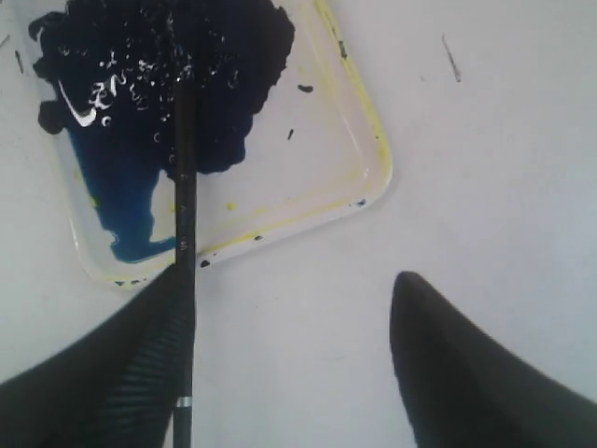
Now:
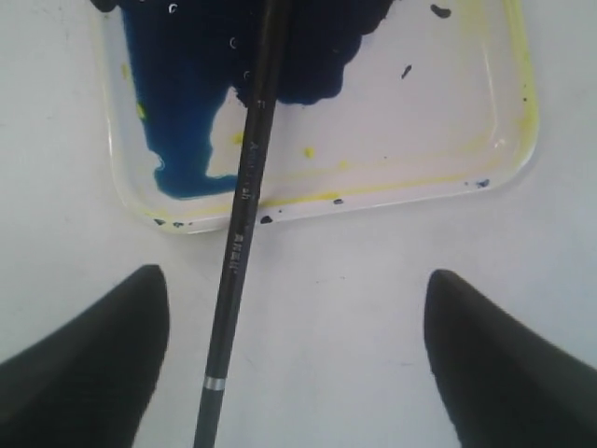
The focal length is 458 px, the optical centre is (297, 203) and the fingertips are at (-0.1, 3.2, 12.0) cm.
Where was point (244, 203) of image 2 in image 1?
[184, 253]
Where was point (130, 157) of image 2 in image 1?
[89, 238]
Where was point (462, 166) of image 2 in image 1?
[344, 193]
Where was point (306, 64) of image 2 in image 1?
[215, 142]
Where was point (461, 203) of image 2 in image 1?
[350, 220]
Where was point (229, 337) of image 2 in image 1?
[189, 362]
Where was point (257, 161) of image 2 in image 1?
[189, 219]
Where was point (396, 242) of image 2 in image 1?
[310, 260]
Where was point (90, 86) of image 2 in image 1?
[51, 191]
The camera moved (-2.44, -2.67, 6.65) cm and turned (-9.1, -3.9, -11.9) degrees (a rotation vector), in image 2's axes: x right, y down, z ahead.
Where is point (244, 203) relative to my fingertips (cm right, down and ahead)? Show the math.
Match in image 1: (184, 253)
Lens distortion: small
Corrected for the turn = (184, 253) rotated by (9.1, 3.9, 11.9) degrees = (216, 160)
Shift in y = 160 - 203 = -43 px
Pixels from centre = 160 - 203 = -43 px
Depth = (focal length × move down - pixels from centre × move ahead) / shift = (458 × (-2.67) - (-43) × 6.65) / (-43) = (-1222.86 - (-285.95)) / (-43) = -936.91 / (-43) = 21.8 cm
Right of the camera = (x - centre x) × depth / focal length = (244 - 297) × 21.8 / 458 = -2.5 cm
Down from the camera = (y - centre y) × depth / focal length = (203 - 203) × 21.8 / 458 = 0.0 cm
Offset = (right, down, depth) - fingertips = (-2.5, 0.0, 21.8) - (-0.1, 3.2, 12.0) = (-2.4, -3.2, 9.8) cm
Between the fingers? no
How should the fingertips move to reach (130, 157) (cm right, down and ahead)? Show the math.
Match in image 1: (89, 238)
Lens distortion: small
Corrected for the turn = (89, 238) rotated by (9.1, 3.9, 11.9) degrees = (129, 126)
Shift in y = 126 - 157 = -31 px
Pixels from centre = 126 - 203 = -77 px
Depth = (focal length × move down - pixels from centre × move ahead) / shift = (458 × (-2.67) - (-77) × 6.65) / (-31) = (-1222.86 - (-512.05)) / (-31) = -710.81 / (-31) = 22.9 cm
Right of the camera = (x - centre x) × depth / focal length = (130 - 297) × 22.9 / 458 = -8.3 cm
Down from the camera = (y - centre y) × depth / focal length = (157 - 203) × 22.9 / 458 = -2.3 cm
Offset = (right, down, depth) - fingertips = (-8.3, -2.3, 22.9) - (-0.1, 3.2, 12.0) = (-8.2, -5.5, 10.9) cm
Between the fingers? no
